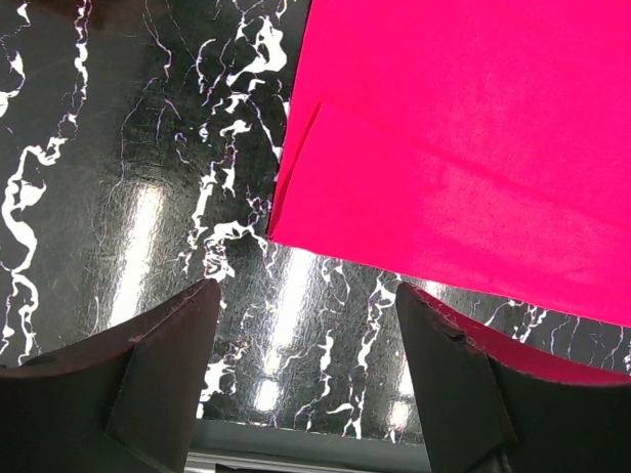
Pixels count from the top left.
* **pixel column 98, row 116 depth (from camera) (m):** 0.276
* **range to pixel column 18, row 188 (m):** 0.269
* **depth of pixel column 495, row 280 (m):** 0.356
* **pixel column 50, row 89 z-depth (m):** 0.268
